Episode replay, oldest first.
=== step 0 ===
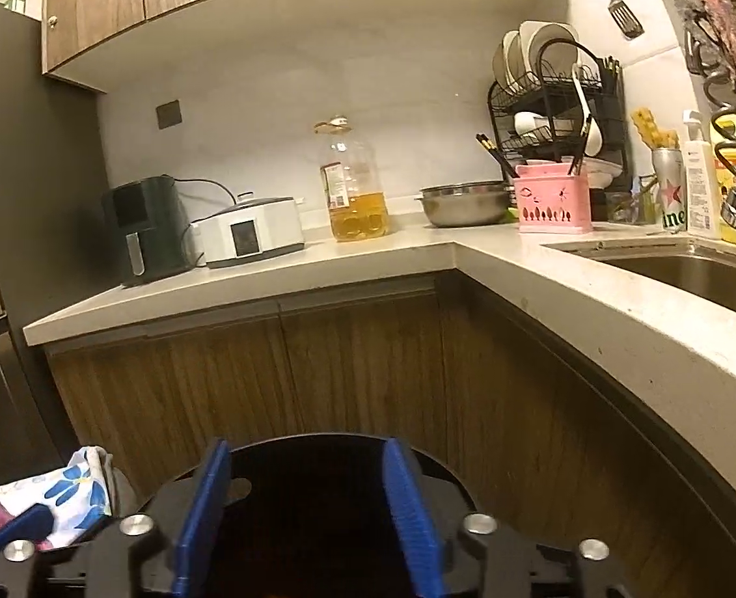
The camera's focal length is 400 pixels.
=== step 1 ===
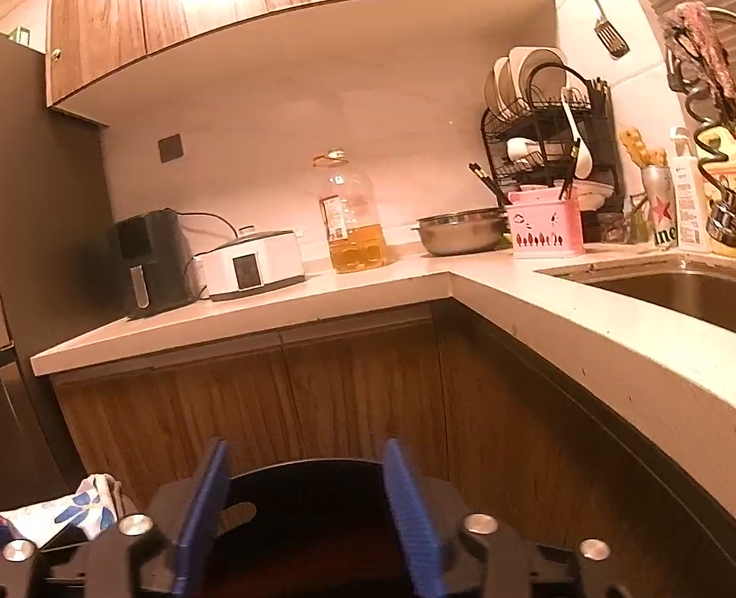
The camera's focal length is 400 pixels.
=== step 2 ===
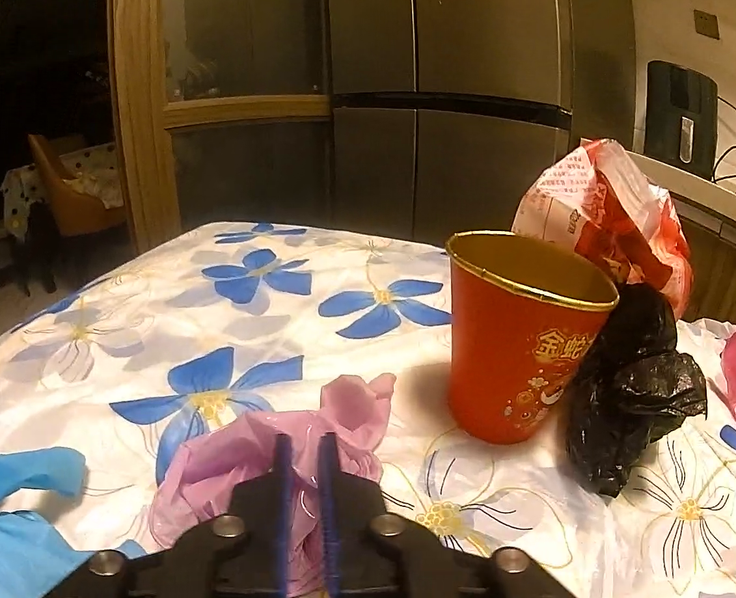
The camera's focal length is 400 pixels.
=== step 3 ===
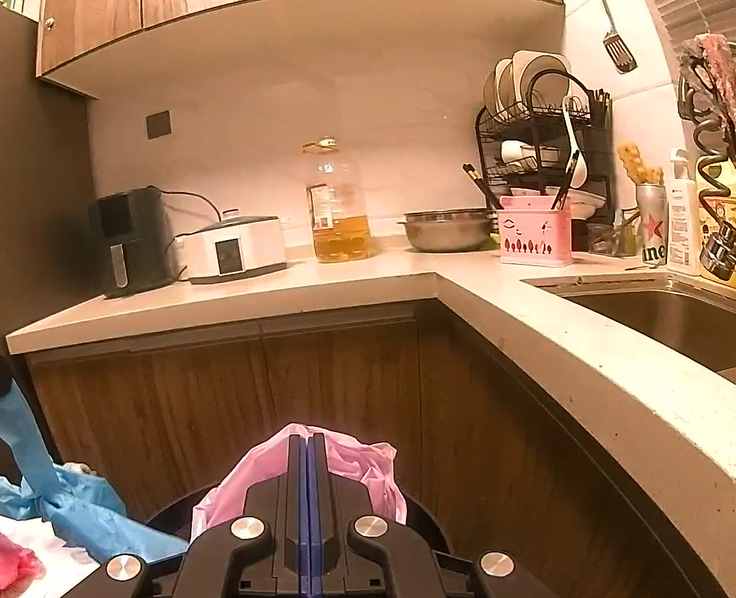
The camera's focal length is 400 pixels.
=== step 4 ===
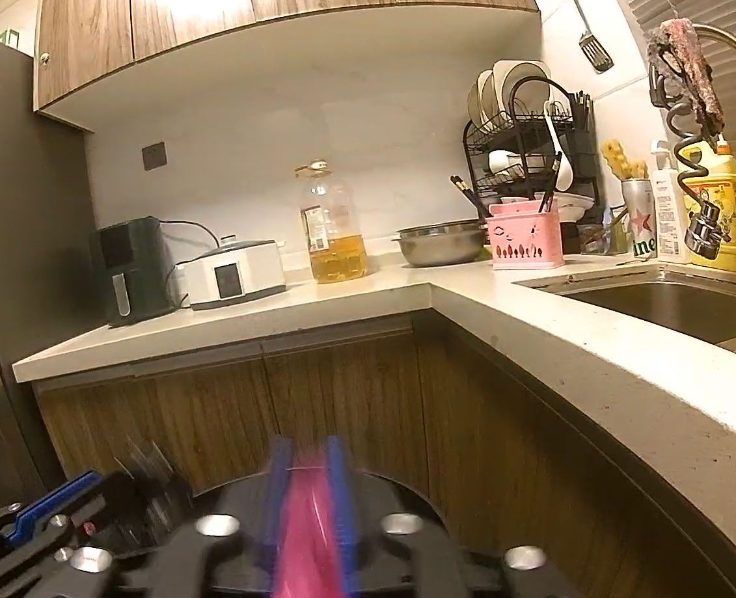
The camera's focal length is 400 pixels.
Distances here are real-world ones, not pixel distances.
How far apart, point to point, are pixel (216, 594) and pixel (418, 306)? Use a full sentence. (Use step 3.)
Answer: The actual distance between pixel (216, 594) and pixel (418, 306) is close to 706 mm.
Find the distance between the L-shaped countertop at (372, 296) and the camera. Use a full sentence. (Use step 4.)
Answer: The distance between the camera and the L-shaped countertop at (372, 296) comes out to 731 mm.
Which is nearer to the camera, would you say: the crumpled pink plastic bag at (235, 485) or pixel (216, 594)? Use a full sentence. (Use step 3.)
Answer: Out of the crumpled pink plastic bag at (235, 485) and pixel (216, 594), closest to the camera is pixel (216, 594).
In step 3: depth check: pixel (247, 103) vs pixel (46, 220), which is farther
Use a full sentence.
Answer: Between pixel (247, 103) and pixel (46, 220), the object deeper in the scene is pixel (247, 103).
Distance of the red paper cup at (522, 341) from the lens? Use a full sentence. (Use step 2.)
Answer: The red paper cup at (522, 341) appears at a camera distance of 147 mm.
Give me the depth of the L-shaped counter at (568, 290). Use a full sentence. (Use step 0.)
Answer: The picture puts the L-shaped counter at (568, 290) at a depth of 295 mm.
